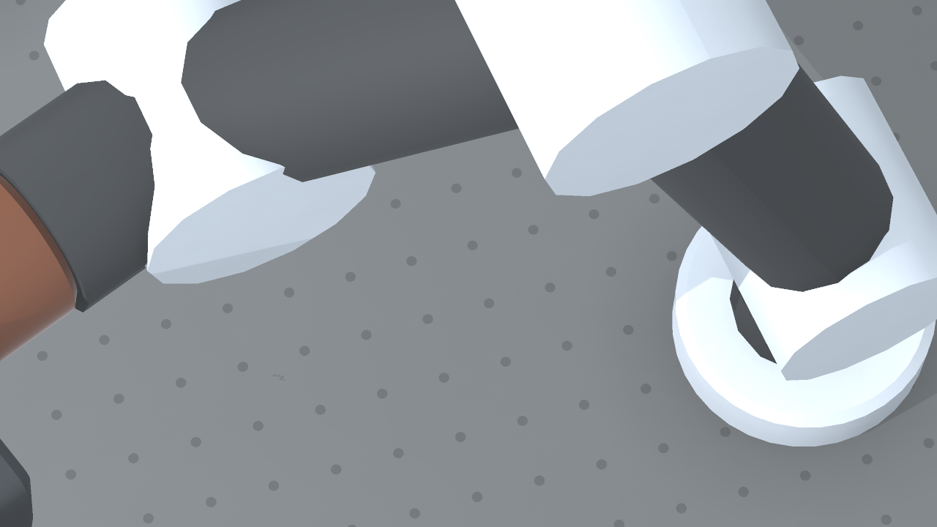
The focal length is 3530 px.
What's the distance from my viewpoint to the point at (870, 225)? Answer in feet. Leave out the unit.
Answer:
4.0
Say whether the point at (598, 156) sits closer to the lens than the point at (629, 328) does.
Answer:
Yep
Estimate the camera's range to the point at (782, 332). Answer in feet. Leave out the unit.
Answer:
4.1
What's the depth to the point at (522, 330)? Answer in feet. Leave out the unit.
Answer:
4.6
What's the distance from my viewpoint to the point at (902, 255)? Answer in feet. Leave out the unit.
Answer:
4.1
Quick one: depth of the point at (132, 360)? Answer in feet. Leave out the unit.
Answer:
4.6
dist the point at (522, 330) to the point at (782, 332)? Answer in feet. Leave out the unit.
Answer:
0.5
